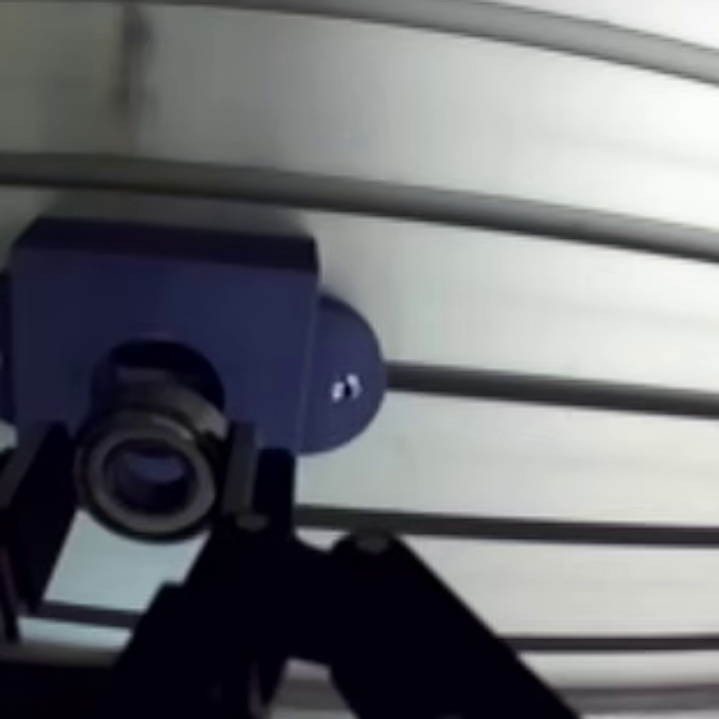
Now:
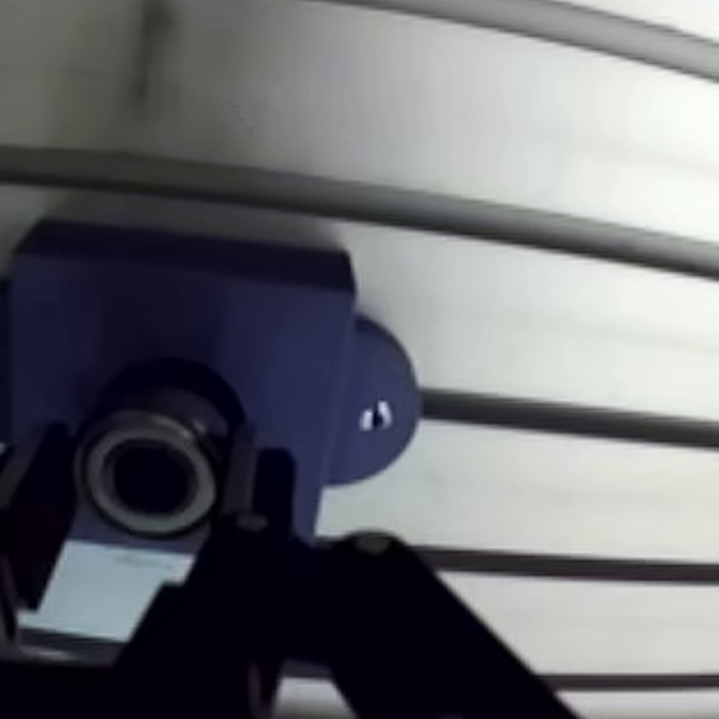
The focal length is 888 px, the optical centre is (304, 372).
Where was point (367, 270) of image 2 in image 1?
[331, 254]
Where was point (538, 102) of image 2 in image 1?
[486, 96]
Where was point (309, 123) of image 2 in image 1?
[277, 123]
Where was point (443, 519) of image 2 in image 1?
[412, 485]
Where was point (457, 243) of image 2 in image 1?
[417, 227]
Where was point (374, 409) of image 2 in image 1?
[344, 381]
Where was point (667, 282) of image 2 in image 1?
[616, 258]
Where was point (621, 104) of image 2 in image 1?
[563, 95]
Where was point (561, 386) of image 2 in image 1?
[520, 357]
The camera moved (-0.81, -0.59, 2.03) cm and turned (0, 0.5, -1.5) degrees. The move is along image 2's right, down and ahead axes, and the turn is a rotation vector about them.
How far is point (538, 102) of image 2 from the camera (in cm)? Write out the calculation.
Match in image 1: (486, 96)
Lens distortion: too large to triangulate
Depth by eye ~ 19.1 cm
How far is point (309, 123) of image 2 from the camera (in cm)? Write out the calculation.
Match in image 1: (277, 123)
Lens distortion: too large to triangulate
Depth by eye ~ 19.3 cm
